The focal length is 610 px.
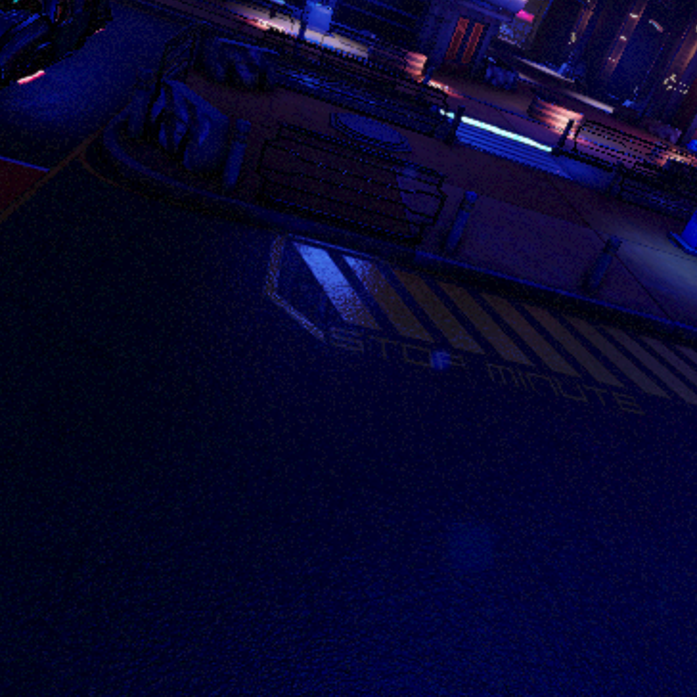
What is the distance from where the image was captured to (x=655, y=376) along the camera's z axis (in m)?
8.99

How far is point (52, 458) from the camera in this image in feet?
16.4

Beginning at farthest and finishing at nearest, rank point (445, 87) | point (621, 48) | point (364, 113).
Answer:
point (621, 48) > point (445, 87) > point (364, 113)

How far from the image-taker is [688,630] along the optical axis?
5.39 metres

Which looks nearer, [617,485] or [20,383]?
[20,383]

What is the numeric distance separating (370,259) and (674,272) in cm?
789

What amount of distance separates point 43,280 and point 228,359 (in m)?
2.04

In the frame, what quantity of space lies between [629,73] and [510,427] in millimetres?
44348

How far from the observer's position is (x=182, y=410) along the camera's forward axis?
573 centimetres

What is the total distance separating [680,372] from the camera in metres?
9.36

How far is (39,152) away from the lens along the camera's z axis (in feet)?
28.6

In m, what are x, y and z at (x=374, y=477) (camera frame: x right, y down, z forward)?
(0.27, 1.11, 5.75)

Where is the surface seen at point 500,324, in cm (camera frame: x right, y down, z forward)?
(224, -38, 880)

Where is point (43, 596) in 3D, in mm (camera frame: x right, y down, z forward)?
(-1799, 1438, 4240)

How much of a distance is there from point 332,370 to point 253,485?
5.92 feet

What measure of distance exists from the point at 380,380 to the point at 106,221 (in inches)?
155

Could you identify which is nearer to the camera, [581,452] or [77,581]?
[77,581]

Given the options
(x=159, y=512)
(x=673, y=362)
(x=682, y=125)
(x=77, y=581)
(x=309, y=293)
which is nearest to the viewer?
(x=77, y=581)

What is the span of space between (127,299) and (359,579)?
3730 mm

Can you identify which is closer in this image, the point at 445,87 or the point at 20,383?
the point at 20,383

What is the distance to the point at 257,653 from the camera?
4307 millimetres

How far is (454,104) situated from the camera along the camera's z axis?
20.8 meters

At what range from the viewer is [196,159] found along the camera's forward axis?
914 centimetres
